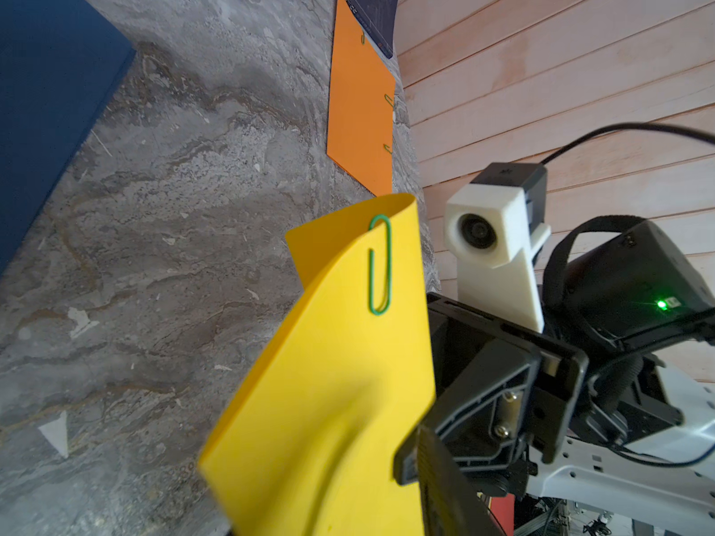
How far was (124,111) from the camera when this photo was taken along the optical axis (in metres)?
0.177

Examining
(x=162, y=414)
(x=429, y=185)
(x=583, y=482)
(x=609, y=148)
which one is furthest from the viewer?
(x=429, y=185)

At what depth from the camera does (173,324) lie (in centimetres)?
18.5

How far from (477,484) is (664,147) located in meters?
0.517

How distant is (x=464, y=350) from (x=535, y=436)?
0.058 metres

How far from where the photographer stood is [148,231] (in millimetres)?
180

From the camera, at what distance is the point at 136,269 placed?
0.566ft

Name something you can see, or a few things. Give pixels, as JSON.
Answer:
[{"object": "green clip", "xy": [380, 264]}]

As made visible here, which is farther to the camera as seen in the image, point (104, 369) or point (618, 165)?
point (618, 165)

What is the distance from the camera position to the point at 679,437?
22.0 centimetres

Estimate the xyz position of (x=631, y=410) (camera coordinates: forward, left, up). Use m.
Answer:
(0.220, -0.206, -0.100)

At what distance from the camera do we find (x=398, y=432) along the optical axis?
0.397 ft

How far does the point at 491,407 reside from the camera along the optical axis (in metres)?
0.149

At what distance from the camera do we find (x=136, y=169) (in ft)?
0.585

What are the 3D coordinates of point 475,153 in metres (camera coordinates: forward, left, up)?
(0.560, -0.220, 0.199)

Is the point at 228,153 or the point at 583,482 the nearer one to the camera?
the point at 228,153

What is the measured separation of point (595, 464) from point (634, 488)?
36 millimetres

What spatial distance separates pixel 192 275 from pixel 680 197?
0.651m
